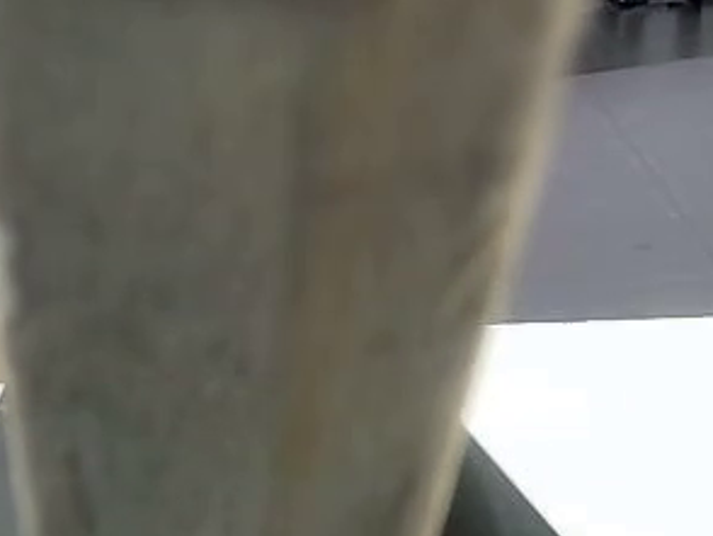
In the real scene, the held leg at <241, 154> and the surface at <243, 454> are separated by two centimetres, point to point.
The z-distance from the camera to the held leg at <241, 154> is four centimetres.
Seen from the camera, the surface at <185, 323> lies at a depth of five centimetres.
